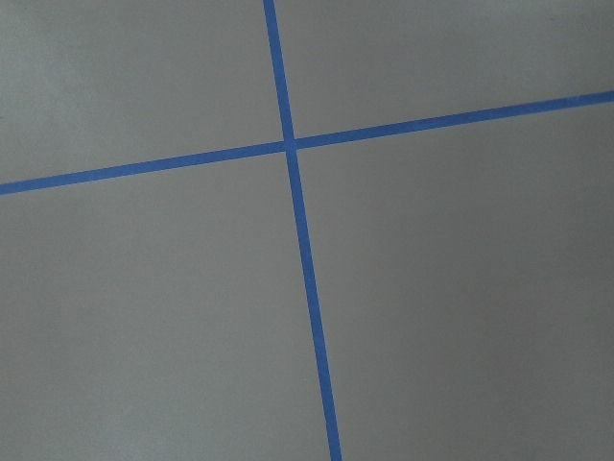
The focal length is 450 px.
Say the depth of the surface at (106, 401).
The depth is 40.4 centimeters.
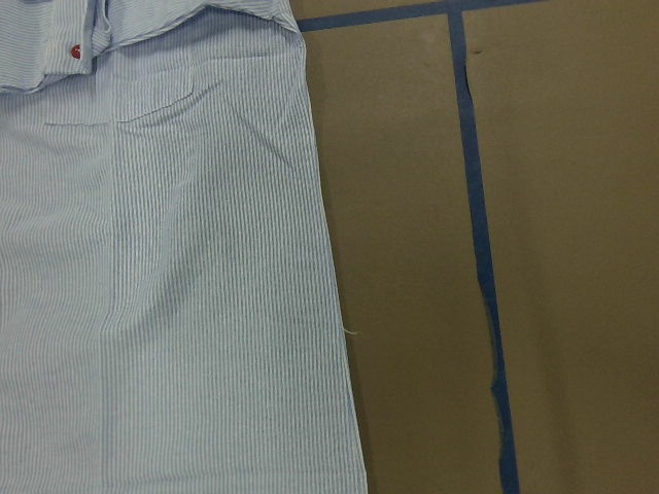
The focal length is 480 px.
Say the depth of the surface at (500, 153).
The depth is 30.8 centimeters.
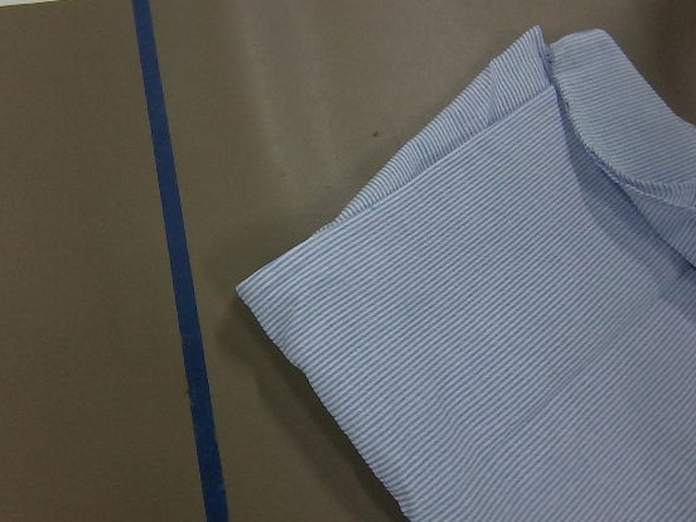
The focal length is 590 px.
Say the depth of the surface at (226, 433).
The depth is 27.6 centimeters.
